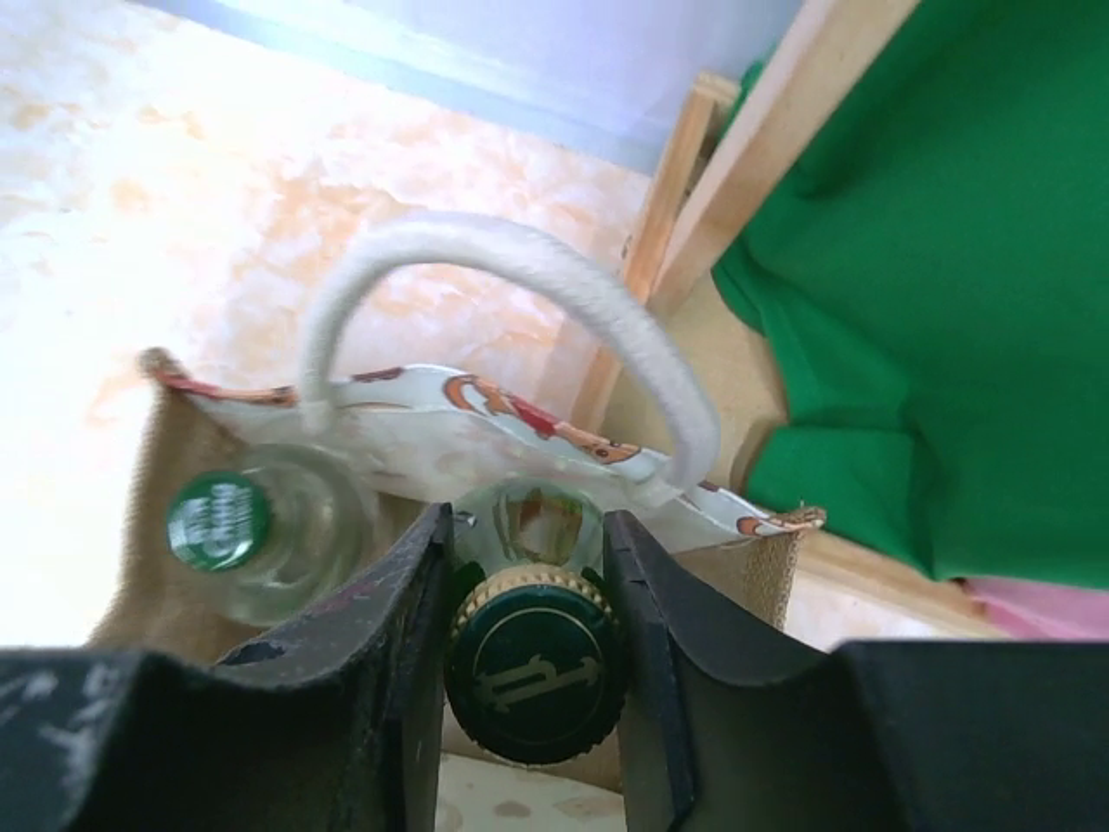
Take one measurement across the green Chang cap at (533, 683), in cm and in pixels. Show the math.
True size ≈ 3.1 cm
Endpoints: (521, 761), (553, 566)
Size in pixels = √((553 - 521)² + (761 - 566)²) = 198 px
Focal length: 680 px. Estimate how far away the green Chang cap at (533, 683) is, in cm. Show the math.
Depth = focal length × true size / size in pixels = 680 × 3.1 / 198 = 10.6 cm
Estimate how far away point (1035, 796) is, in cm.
3.0
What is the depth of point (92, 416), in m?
0.336
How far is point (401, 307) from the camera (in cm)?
37.0
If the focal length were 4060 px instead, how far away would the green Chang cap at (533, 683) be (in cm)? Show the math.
Depth = focal length × true size / size in pixels = 4060 × 3.1 / 198 = 63.6 cm
